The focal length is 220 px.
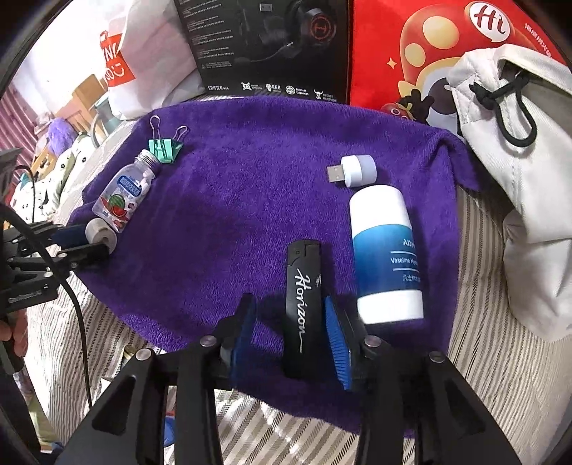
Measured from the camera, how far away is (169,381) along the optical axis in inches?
2.46

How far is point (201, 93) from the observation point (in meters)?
0.26

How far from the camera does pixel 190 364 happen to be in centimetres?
6.1

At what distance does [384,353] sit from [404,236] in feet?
0.20

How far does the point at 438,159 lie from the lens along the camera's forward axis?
126 mm

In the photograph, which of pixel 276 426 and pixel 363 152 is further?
pixel 363 152

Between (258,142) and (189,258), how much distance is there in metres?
0.12

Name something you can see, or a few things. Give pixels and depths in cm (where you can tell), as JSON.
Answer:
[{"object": "black lighter", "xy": [302, 308], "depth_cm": 11.5}, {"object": "red bag", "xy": [447, 54]}, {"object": "lotion bottle", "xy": [386, 254], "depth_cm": 9.8}, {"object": "USB light", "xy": [354, 170], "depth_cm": 13.9}, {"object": "black box", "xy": [265, 47]}]

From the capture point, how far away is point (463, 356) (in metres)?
0.10

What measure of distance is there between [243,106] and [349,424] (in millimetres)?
257

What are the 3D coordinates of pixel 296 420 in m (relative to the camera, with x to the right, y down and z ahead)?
(0.004, 0.105, 0.100)

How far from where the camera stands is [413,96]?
0.13 m

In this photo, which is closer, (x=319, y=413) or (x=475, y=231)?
(x=319, y=413)

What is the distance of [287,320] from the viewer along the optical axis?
114mm

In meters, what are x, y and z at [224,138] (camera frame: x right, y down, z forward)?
(-0.065, -0.104, 0.194)

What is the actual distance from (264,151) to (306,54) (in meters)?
0.11

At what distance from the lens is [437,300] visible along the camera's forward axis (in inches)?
3.69
